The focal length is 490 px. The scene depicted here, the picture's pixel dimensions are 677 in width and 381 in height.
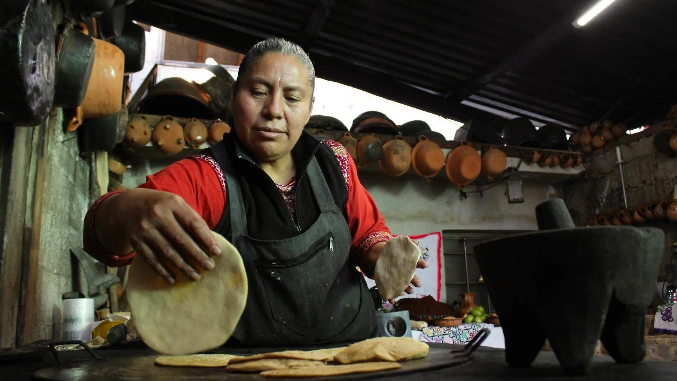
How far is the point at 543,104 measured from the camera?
6.08 metres

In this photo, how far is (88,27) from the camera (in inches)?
142

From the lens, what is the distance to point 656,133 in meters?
5.34

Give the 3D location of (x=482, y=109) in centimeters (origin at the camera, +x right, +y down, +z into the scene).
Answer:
(192, -108, 658)

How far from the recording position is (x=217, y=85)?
555cm

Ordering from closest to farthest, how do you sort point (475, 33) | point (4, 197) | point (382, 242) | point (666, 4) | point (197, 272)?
point (197, 272) < point (382, 242) < point (4, 197) < point (666, 4) < point (475, 33)

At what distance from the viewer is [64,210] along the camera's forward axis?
332 cm

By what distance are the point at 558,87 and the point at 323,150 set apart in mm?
4665

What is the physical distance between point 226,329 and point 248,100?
79cm

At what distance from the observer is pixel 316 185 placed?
177 cm

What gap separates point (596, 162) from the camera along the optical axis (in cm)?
621

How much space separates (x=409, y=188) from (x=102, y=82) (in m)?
4.01

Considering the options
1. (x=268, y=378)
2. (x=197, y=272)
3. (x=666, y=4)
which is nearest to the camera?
(x=268, y=378)

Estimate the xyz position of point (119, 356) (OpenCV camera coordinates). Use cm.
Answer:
(-57, 43, 128)

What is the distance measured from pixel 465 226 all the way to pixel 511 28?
102 inches

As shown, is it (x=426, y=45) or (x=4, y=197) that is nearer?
(x=4, y=197)

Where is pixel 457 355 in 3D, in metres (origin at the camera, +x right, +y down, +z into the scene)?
(0.27, 0.37, 1.11)

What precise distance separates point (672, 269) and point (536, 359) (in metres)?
4.72

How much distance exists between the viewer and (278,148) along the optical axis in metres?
1.68

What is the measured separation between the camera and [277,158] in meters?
1.74

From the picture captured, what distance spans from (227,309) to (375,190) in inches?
196

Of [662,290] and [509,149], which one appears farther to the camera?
[509,149]
